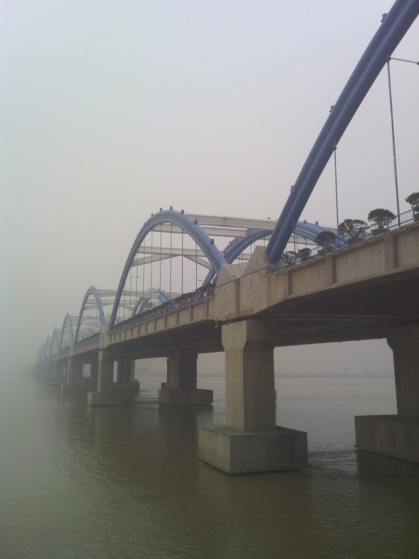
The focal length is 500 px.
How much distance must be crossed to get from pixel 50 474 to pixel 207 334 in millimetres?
24783

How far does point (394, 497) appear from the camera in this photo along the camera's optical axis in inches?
774

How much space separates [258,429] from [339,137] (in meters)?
14.8

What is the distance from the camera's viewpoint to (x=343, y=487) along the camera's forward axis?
21234 mm

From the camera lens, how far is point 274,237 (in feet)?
88.5

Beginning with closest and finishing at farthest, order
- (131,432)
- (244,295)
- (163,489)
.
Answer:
1. (163,489)
2. (244,295)
3. (131,432)

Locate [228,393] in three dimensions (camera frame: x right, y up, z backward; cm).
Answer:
(102, -603, -2681)

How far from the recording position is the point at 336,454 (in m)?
28.7

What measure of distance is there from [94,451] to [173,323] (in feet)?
40.3

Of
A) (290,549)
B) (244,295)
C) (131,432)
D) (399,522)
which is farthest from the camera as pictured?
(131,432)

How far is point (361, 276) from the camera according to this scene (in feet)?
59.7

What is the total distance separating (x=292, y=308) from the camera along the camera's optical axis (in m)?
24.7

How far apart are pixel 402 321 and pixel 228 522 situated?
1727cm

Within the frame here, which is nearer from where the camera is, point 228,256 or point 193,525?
point 193,525

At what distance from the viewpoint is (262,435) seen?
24188 mm

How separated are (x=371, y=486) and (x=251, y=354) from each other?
27.0 ft

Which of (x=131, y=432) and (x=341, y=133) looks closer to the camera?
(x=341, y=133)

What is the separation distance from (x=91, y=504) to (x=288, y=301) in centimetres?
1177

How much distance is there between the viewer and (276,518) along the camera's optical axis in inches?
658

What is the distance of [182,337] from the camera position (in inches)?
2093

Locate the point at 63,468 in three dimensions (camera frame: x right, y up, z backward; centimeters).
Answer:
(-768, -997, -2661)

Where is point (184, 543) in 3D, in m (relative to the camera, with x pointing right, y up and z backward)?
(-0.74, -7.66, -14.62)
